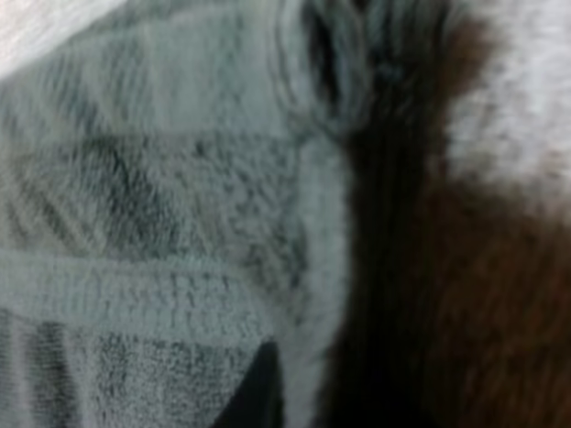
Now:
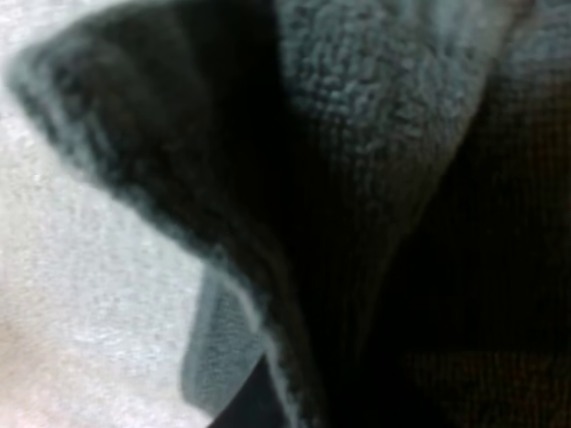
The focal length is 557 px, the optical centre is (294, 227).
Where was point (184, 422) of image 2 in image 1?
out of view
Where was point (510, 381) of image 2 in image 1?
out of view
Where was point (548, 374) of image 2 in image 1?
out of view
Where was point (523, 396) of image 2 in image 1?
out of view
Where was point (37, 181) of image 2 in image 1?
out of view
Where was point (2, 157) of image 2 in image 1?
out of view
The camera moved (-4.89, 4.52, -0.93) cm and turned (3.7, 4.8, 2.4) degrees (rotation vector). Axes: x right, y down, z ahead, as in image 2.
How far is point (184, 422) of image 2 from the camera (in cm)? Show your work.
Match in image 1: out of view, so can't triangulate
Depth ≈ 24.3 cm
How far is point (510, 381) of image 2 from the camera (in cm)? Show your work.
Match in image 1: out of view, so can't triangulate
Depth ≈ 14.8 cm
